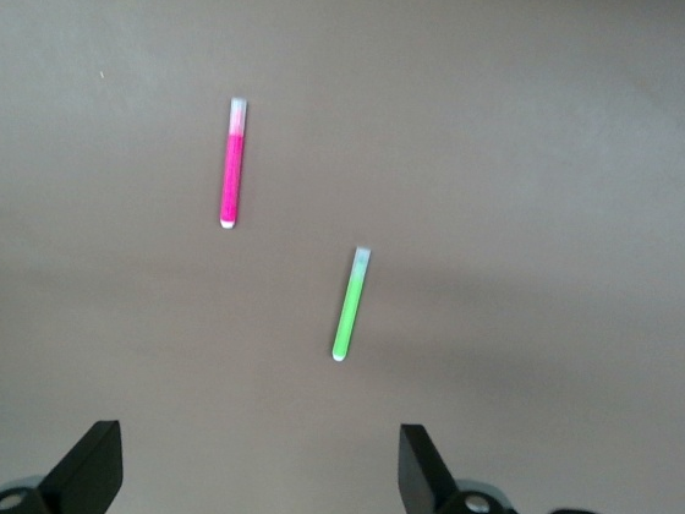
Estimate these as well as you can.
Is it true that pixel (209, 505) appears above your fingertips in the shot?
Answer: no
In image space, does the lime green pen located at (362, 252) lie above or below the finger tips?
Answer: above
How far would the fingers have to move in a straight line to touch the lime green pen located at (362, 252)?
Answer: ~37.6 centimetres
